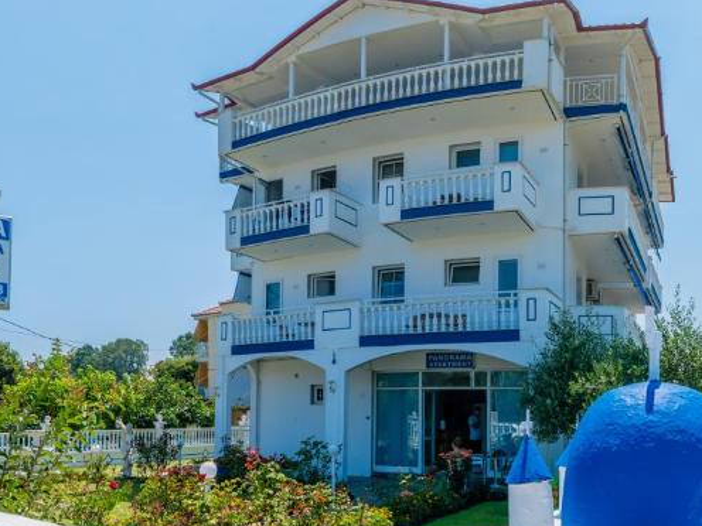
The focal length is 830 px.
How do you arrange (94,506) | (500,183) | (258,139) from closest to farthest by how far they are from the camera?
(94,506), (500,183), (258,139)

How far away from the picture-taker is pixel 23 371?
6982mm

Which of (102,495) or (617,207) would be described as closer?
(102,495)

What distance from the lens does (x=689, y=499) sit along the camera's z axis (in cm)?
424

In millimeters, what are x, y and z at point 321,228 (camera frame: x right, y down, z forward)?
(-791, -1005, 23817)

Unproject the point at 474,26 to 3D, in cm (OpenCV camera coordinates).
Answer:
(354, -675, 2320)

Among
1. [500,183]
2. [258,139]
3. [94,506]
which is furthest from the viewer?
[258,139]

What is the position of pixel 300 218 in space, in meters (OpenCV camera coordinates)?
(-1.44, -1.33, 24.65)

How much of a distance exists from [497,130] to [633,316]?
6.72 m

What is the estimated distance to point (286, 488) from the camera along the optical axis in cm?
1435

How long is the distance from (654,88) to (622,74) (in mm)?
6385

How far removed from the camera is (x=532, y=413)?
63.3 ft

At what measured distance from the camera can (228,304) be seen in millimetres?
39904

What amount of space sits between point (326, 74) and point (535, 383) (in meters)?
13.6

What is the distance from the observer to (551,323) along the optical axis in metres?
20.0

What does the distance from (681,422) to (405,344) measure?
58.3ft

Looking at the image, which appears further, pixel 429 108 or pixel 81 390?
pixel 429 108

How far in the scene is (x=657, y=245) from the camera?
32144mm

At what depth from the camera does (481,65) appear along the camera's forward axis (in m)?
21.8

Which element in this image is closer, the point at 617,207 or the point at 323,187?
the point at 617,207

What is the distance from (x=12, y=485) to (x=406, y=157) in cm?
1972

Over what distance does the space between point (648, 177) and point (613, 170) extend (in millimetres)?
2950

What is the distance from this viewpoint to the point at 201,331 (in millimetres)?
48840
